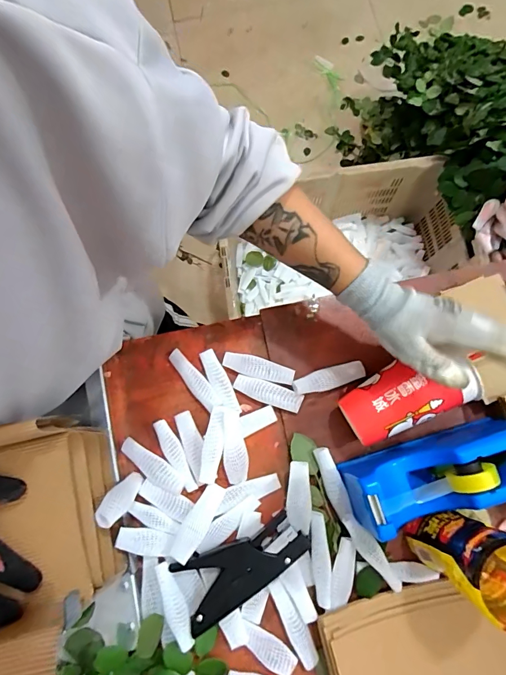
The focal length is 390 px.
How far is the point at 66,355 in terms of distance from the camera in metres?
0.34

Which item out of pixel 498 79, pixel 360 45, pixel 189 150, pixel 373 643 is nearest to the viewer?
pixel 189 150

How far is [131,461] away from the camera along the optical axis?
18.58 inches

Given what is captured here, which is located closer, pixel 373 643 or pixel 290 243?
pixel 290 243

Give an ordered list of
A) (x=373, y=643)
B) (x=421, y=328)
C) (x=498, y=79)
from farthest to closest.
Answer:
(x=498, y=79), (x=373, y=643), (x=421, y=328)

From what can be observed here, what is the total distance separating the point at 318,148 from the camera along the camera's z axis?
1518mm

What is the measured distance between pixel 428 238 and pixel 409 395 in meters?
1.03

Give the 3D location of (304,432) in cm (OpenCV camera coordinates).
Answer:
(6.3, 11.6, 47.6)

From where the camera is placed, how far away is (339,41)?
5.355 ft

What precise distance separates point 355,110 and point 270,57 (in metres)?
0.43

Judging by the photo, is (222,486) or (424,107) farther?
(424,107)

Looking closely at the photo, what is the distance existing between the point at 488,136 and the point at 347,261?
2.930 ft

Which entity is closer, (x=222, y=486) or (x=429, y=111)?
(x=222, y=486)

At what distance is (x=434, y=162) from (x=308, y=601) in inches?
43.36

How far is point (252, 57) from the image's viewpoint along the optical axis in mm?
1616

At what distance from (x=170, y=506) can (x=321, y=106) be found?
160.2 cm

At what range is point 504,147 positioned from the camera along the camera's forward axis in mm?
933

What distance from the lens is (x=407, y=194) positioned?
1.21 m

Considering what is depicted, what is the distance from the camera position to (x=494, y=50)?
1082 mm

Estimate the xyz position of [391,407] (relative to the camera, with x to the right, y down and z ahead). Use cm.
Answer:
(14.8, 7.4, 41.5)

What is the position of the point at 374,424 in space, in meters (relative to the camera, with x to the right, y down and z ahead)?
(0.131, 0.094, 0.419)

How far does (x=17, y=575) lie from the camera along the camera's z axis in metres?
0.34

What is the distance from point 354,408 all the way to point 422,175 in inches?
37.85
